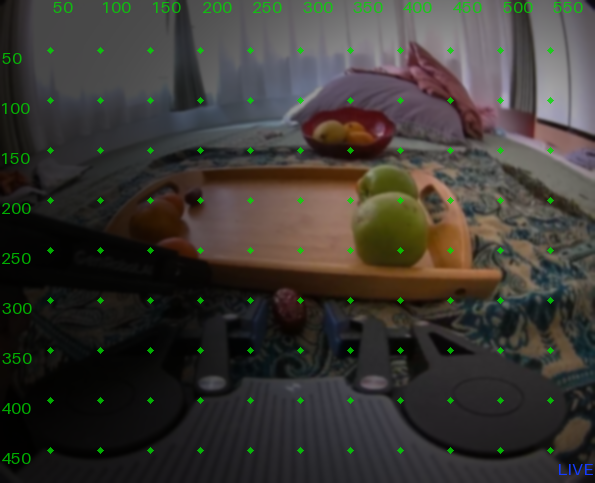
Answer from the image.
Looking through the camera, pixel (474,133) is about 85 cm away.
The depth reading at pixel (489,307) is 14 cm.
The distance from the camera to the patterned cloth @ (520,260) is 19 cm.
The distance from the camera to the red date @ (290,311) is 16 cm.
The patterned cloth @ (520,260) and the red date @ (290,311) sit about 21 cm from each other.
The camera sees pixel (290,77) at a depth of 154 cm.
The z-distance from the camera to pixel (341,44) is 136 cm.
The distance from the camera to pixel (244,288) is 20 cm.
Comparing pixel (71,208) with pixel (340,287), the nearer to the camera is pixel (340,287).
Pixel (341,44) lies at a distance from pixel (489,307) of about 172 cm.
